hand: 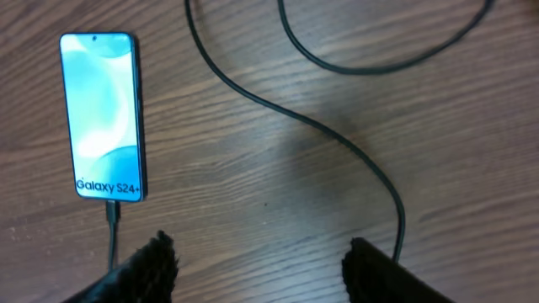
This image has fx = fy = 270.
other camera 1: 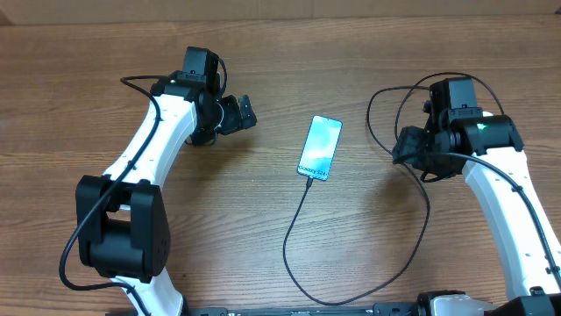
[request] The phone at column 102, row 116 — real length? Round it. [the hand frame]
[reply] 16 cm
